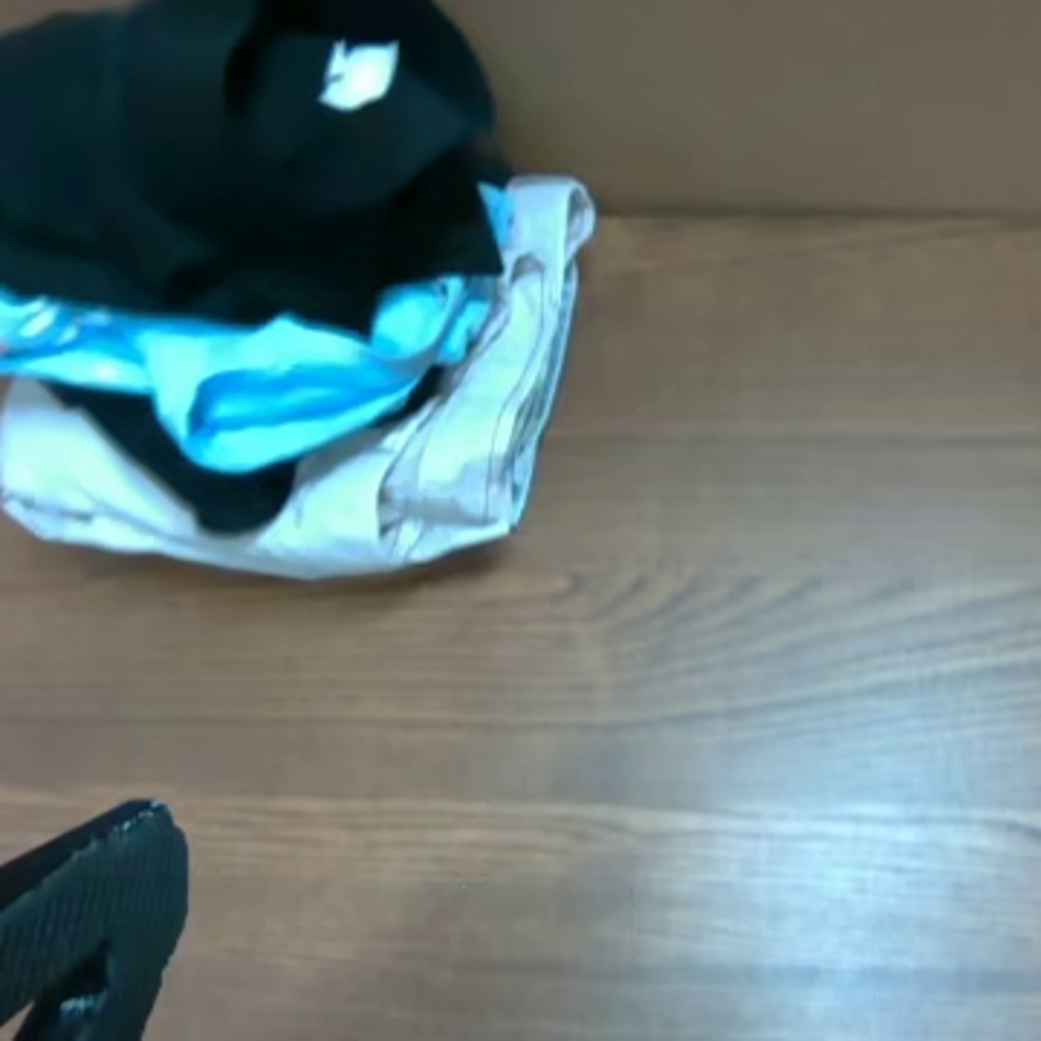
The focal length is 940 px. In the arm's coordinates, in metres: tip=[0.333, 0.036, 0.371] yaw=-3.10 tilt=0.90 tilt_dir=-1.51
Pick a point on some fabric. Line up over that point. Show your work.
Fabric: pixel (414, 490)
Spot straight below the gripper: (646, 941)
Error right in the picture ≈ -0.108 m
Error up in the picture ≈ 0.188 m
Picture right, in the arm's axes = (cos(yaw), sin(yaw)) = (cos(-3.10), sin(-3.10)) = (-0.999, -0.042)
Picture up, in the arm's axes = (-sin(yaw), cos(yaw)) = (0.042, -0.999)
Move = error right · picture right + error up · picture up = -0.108 · (-0.999, -0.042) + 0.188 · (0.042, -0.999) = (0.116, -0.183) m
Goal = tip + move = (0.333, 0.036) + (0.116, -0.183) = (0.449, -0.147) m
Length of the move = √(0.116² + (-0.183)²) = 0.217 m
Lined up before the move (within 0.02 m)? 0.217 ≥ 0.02, so no
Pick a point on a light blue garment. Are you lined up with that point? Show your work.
Light blue garment: pixel (273, 388)
Spot straight below the gripper: (646, 941)
Error right in the picture ≈ -0.158 m
Error up in the picture ≈ 0.205 m
Picture right, in the arm's axes = (cos(yaw), sin(yaw)) = (cos(-3.10), sin(-3.10)) = (-0.999, -0.042)
Picture up, in the arm's axes = (-sin(yaw), cos(yaw)) = (0.042, -0.999)
Move = error right · picture right + error up · picture up = -0.158 · (-0.999, -0.042) + 0.205 · (0.042, -0.999) = (0.166, -0.198) m
Goal = tip + move = (0.333, 0.036) + (0.166, -0.198) = (0.499, -0.162) m
Length of the move = √(0.166² + (-0.198)²) = 0.258 m
Lined up (within 0.02 m)? 0.258 ≥ 0.02, so no
